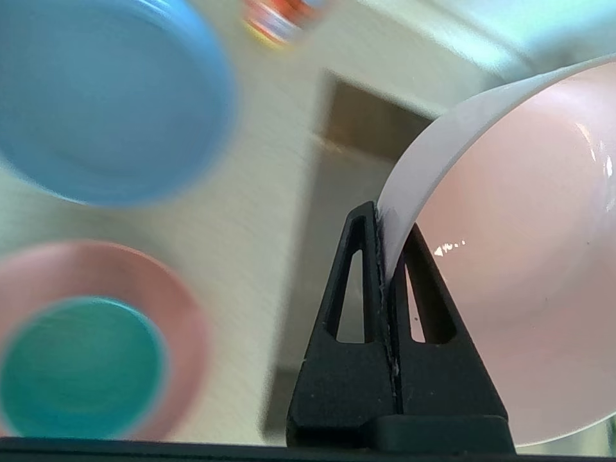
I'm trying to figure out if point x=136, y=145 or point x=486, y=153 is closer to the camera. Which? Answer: Point x=486, y=153
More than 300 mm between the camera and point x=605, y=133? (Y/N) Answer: N
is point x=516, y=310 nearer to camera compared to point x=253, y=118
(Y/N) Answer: Y
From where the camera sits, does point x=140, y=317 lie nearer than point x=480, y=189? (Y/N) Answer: N
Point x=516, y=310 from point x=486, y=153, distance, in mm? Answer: 71 mm
